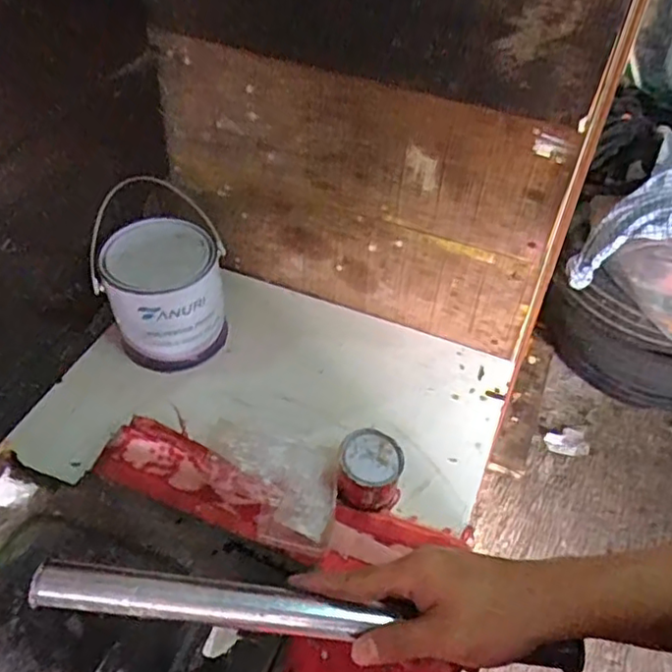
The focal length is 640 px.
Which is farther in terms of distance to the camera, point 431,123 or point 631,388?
point 631,388

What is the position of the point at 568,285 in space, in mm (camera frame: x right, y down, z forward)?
(569, -124, 1560)

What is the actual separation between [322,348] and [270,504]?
267mm

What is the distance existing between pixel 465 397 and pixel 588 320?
2.846ft

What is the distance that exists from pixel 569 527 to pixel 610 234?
673 mm

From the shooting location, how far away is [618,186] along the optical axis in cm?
148.9

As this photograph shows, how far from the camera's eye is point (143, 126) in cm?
87.7

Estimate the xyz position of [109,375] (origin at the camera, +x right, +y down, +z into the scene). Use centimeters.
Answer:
(-31.1, 5.5, 87.5)

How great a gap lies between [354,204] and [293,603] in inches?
22.19

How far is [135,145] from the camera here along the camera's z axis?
2.937ft

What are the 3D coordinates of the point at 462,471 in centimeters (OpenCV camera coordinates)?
(15.6, 16.7, 78.6)

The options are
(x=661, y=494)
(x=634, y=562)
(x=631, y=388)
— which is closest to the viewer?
(x=634, y=562)

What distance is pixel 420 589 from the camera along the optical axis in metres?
0.37

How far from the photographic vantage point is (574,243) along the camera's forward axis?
61.13 inches

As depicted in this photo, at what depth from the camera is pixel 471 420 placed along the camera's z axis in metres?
0.84

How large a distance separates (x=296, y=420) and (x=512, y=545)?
31.33 inches

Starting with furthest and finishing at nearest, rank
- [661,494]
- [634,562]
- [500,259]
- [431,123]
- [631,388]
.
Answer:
1. [631,388]
2. [661,494]
3. [500,259]
4. [431,123]
5. [634,562]

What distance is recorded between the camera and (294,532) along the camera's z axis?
2.198ft

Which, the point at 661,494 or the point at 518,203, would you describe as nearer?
the point at 518,203

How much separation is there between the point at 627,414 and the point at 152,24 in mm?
1450

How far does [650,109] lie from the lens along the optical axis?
1870 mm

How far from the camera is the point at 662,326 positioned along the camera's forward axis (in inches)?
57.61

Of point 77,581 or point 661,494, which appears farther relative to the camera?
point 661,494
